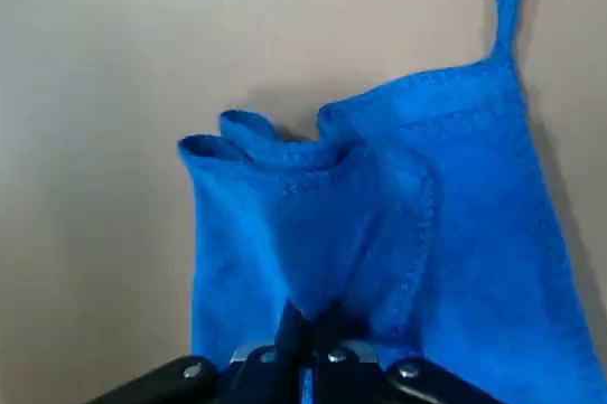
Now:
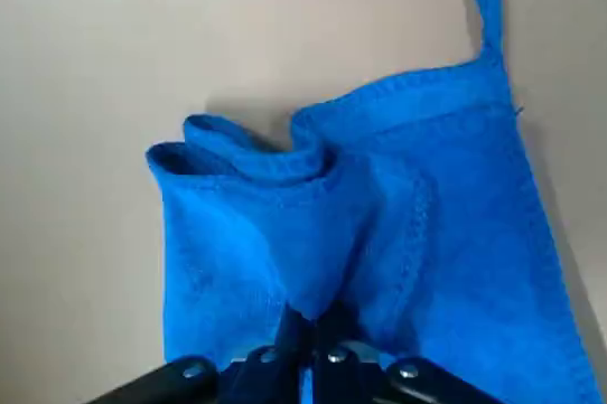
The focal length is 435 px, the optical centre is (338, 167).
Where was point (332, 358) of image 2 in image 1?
on the gripper
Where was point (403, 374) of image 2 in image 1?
on the gripper
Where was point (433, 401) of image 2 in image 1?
on the gripper
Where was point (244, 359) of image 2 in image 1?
on the gripper
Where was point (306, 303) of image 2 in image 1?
moved
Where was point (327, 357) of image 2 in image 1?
on the gripper
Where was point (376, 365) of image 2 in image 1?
on the gripper
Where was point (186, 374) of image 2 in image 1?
on the gripper
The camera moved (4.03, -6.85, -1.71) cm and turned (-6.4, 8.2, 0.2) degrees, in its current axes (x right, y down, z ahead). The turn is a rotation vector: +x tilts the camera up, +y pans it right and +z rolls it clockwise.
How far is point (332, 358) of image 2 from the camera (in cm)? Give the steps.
In image 1: it moves with the camera, so can't triangulate
Estimated depth ~ 10.8 cm
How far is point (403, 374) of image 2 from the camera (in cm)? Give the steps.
In image 1: it moves with the camera, so can't triangulate
Estimated depth ~ 10.1 cm
